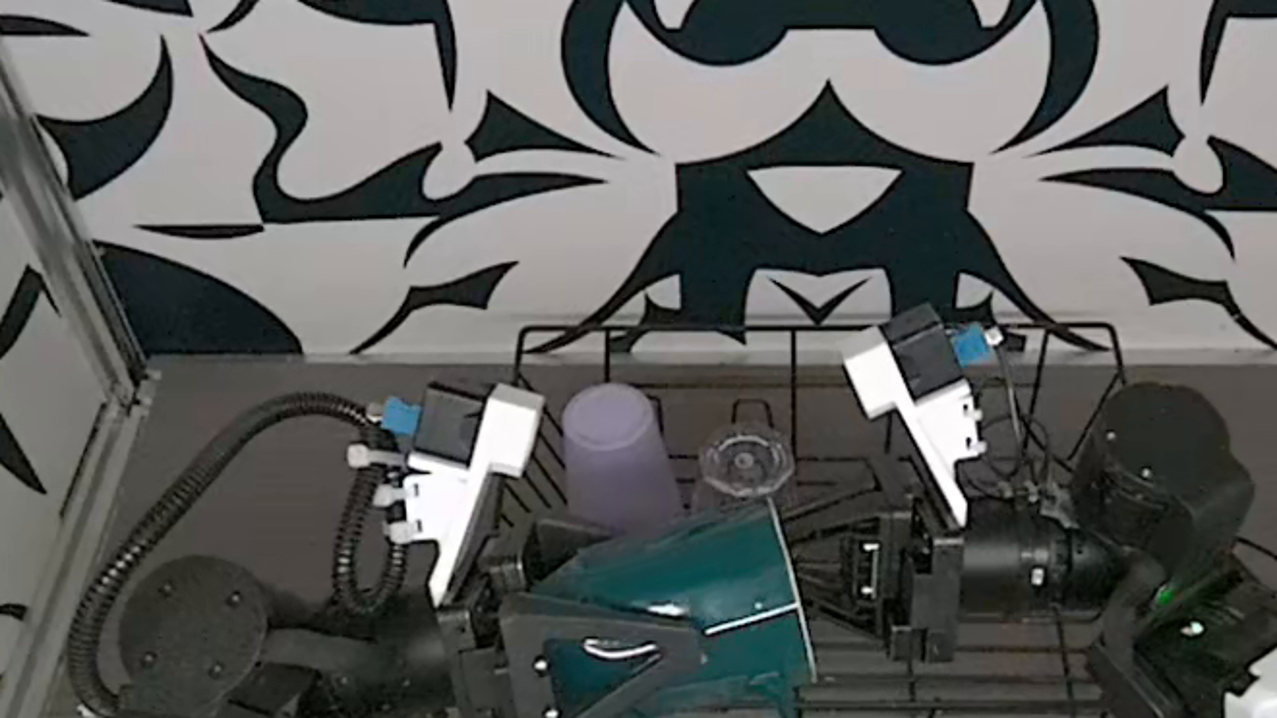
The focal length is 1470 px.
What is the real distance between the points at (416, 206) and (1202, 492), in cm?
77.0
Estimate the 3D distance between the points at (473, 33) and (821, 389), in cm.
36.4
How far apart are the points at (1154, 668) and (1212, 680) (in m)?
0.031
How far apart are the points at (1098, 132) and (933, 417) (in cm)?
56.4
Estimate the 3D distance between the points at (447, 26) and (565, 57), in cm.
8.6
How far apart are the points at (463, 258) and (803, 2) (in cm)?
35.9
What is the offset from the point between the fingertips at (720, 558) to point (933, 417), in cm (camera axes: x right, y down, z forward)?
9.4, -6.3, -2.6
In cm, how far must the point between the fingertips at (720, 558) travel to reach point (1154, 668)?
19.7
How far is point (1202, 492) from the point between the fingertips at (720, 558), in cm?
21.3
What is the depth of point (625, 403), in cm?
99.3
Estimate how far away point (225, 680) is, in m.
0.538
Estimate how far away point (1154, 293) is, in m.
1.234
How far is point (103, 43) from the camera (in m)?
1.043
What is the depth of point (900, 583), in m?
0.654
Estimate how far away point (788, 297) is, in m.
1.234
